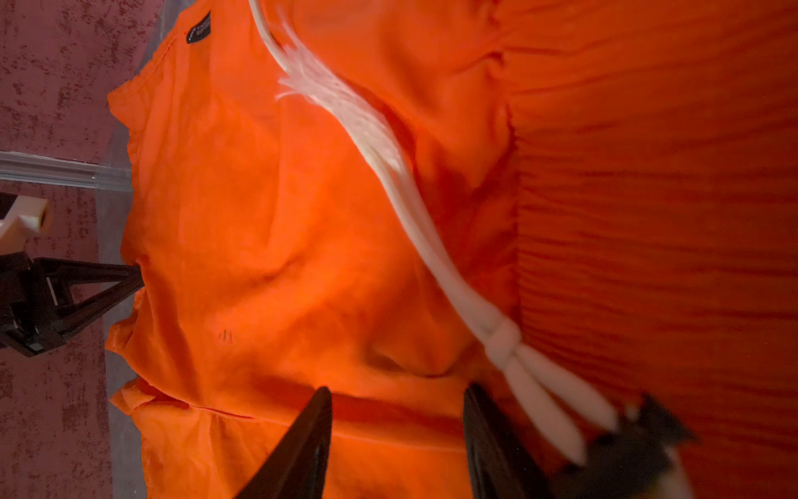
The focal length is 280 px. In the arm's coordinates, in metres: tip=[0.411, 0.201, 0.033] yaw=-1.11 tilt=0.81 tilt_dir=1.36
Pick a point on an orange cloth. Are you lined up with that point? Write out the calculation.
Orange cloth: pixel (292, 297)
Going straight down, the gripper lands at: (414, 386)
Error right in the image ≈ -0.059 m
Error up in the image ≈ 0.027 m
Image right, in the arm's axes = (cos(yaw), sin(yaw)) = (cos(-1.11), sin(-1.11)) = (0.445, -0.896)
Image up, in the arm's axes = (-sin(yaw), cos(yaw)) = (0.896, 0.445)
Move = error right × image right + error up × image up = -0.059 × (0.445, -0.896) + 0.027 × (0.896, 0.445) = (-0.002, 0.065) m
Goal = tip + move = (0.411, 0.201) + (-0.002, 0.065) = (0.409, 0.266) m
Length of the move = √((-0.002)² + 0.065²) = 0.065 m
Lined up (within 0.02 m)? 0.065 ≥ 0.02, so no
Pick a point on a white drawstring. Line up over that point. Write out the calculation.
White drawstring: pixel (355, 109)
Going straight down, the gripper lands at: (414, 386)
Error right in the image ≈ -0.013 m
Error up in the image ≈ 0.096 m
Image right, in the arm's axes = (cos(yaw), sin(yaw)) = (cos(-1.11), sin(-1.11)) = (0.445, -0.896)
Image up, in the arm's axes = (-sin(yaw), cos(yaw)) = (0.896, 0.445)
Move = error right × image right + error up × image up = -0.013 × (0.445, -0.896) + 0.096 × (0.896, 0.445) = (0.080, 0.054) m
Goal = tip + move = (0.411, 0.201) + (0.080, 0.054) = (0.491, 0.255) m
Length of the move = √(0.080² + 0.054²) = 0.097 m
Lined up already (within 0.02 m)? 0.097 ≥ 0.02, so no
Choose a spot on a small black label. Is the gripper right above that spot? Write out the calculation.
Small black label: pixel (200, 30)
Going straight down, the gripper lands at: (414, 386)
Error right in the image ≈ -0.162 m
Error up in the image ≈ 0.188 m
Image right, in the arm's axes = (cos(yaw), sin(yaw)) = (cos(-1.11), sin(-1.11)) = (0.445, -0.896)
Image up, in the arm's axes = (-sin(yaw), cos(yaw)) = (0.896, 0.445)
Move = error right × image right + error up × image up = -0.162 × (0.445, -0.896) + 0.188 × (0.896, 0.445) = (0.096, 0.229) m
Goal = tip + move = (0.411, 0.201) + (0.096, 0.229) = (0.507, 0.430) m
Length of the move = √(0.096² + 0.229²) = 0.248 m
Lined up (within 0.02 m)? 0.248 ≥ 0.02, so no
